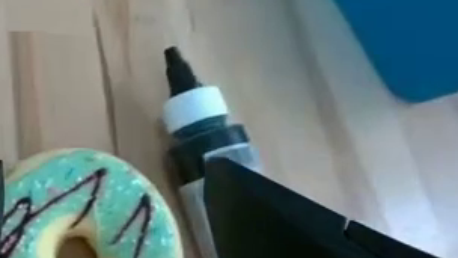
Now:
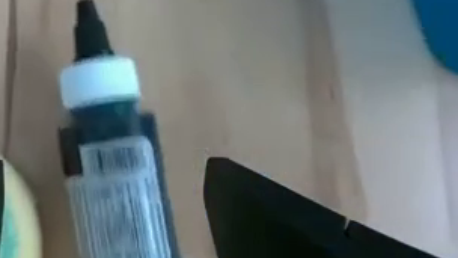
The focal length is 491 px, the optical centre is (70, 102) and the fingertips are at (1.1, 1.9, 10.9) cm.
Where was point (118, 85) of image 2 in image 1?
[211, 109]
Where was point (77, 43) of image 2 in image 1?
[170, 80]
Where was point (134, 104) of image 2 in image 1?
[226, 122]
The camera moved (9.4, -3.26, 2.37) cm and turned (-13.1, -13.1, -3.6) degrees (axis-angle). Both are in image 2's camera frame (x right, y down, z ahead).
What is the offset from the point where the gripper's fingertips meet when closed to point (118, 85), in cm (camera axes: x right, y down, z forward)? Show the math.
In image 1: (211, 109)
Lens distortion: small
Corrected for the turn = (211, 109) rotated by (13.1, 13.1, 3.6) degrees = (352, 3)
Disparity in x = 352 - 118 = 234 px
Pixels from centre = 352 - 70 = 282 px
Depth = (focal length × move right - pixels from centre × move ahead) / disparity = (491 × 9.4 - 282 × 2.37) / 234 = (4615.4 - 668.34) / 234 = 3947.06 / 234 = 16.9 cm
Right of the camera = (x - centre x) × depth / focal length = (118 - 70) × 16.9 / 491 = 1.7 cm
Down from the camera = (y - centre y) × depth / focal length = (85 - 102) × 16.9 / 491 = -0.6 cm
From the fingertips = (right, down, depth) - fingertips = (1.7, -0.6, 16.9) - (1.1, 1.9, 10.9) = (0.6, -2.5, 6.0) cm
Between the fingers? no
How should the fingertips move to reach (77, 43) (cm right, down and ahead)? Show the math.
In image 1: (170, 80)
Lens distortion: small
Corrected for the turn = (170, 80) rotated by (13.1, 13.1, 3.6) degrees = (307, -32)
Disparity in x = 307 - 77 = 230 px
Pixels from centre = 307 - 70 = 237 px
Depth = (focal length × move right - pixels from centre × move ahead) / disparity = (491 × 9.4 - 237 × 2.37) / 230 = (4615.4 - 561.69) / 230 = 4053.71 / 230 = 17.6 cm
Right of the camera = (x - centre x) × depth / focal length = (77 - 70) × 17.6 / 491 = 0.3 cm
Down from the camera = (y - centre y) × depth / focal length = (43 - 102) × 17.6 / 491 = -2.1 cm
From the fingertips = (right, down, depth) - fingertips = (0.3, -2.1, 17.6) - (1.1, 1.9, 10.9) = (-0.8, -4.0, 6.7) cm
Between the fingers? no
